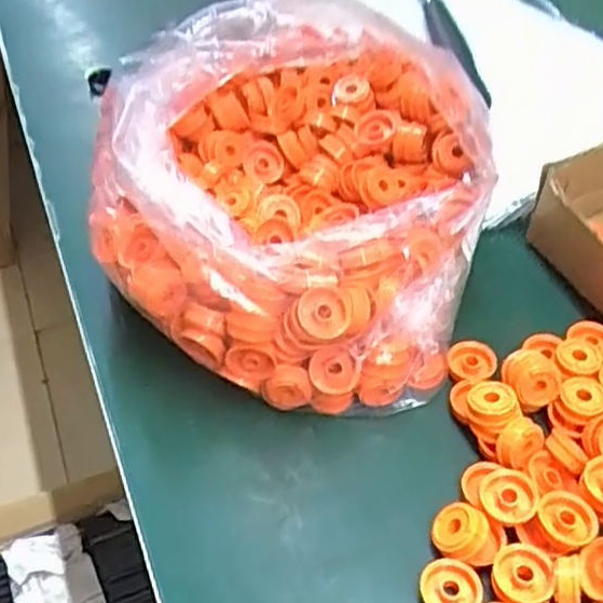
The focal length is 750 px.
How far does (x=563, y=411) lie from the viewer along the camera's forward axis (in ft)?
1.242

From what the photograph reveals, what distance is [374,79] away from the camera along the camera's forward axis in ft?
1.533

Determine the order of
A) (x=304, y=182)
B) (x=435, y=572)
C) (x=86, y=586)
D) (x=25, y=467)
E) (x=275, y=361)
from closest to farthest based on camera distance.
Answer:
(x=435, y=572) → (x=275, y=361) → (x=304, y=182) → (x=86, y=586) → (x=25, y=467)

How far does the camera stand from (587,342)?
40.6cm

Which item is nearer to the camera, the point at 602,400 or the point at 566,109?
the point at 602,400

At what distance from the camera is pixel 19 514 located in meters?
0.979

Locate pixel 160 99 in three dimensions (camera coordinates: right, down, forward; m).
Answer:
(-0.069, -0.099, 0.368)

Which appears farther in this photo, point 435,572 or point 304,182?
point 304,182

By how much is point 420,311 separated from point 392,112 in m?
0.152

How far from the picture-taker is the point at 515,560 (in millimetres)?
324

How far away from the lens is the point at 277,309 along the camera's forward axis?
360 millimetres

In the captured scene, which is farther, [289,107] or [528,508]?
[289,107]

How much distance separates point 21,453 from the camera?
127.7 centimetres

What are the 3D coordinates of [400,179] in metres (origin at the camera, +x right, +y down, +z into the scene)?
(0.060, -0.074, 0.458)

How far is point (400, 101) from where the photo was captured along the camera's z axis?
46.3cm

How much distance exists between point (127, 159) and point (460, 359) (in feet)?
0.660

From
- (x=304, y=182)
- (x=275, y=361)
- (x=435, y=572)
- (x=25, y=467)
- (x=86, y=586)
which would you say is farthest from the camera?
(x=25, y=467)

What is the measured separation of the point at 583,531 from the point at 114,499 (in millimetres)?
789

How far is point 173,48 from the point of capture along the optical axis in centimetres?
35.3

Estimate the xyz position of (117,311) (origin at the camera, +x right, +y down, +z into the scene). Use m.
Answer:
(-0.123, 0.006, 0.495)

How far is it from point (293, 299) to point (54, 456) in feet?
3.924

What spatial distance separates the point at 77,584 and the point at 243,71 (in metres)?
0.750

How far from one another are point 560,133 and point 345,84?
22.8 centimetres
